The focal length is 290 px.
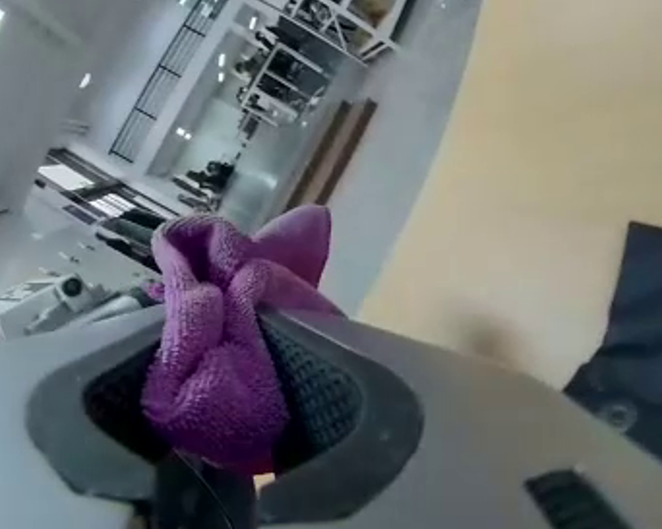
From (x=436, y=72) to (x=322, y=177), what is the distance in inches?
49.22

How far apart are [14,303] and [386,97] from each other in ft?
8.81

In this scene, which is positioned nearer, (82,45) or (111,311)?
(111,311)

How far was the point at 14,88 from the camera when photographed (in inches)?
46.75

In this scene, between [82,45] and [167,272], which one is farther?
[82,45]

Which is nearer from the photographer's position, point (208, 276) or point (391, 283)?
point (208, 276)

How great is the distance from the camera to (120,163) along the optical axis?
9.325 ft

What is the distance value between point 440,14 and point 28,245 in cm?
372.3

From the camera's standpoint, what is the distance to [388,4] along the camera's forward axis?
2279 millimetres

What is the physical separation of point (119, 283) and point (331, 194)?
74.11 inches

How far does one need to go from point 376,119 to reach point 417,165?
2.673 ft

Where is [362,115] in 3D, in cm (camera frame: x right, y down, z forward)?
(33.4, -123.8, 236.4)

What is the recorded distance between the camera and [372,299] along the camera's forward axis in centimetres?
35.9

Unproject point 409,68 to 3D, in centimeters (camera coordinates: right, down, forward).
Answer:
(74.7, -151.9, 212.8)

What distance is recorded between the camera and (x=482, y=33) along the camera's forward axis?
1.063 ft

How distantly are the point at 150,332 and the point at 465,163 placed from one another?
1.085 ft

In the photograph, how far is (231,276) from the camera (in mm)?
104

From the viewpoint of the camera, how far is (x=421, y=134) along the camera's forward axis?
1.82 m

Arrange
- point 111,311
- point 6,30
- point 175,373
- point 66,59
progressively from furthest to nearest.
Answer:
1. point 66,59
2. point 6,30
3. point 111,311
4. point 175,373

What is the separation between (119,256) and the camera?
2.08m

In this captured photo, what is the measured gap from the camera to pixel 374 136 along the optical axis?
2.28 m

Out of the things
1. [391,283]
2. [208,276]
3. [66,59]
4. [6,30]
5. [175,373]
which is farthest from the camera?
[66,59]

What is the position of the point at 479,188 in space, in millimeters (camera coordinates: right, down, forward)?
(148, -65, 289)
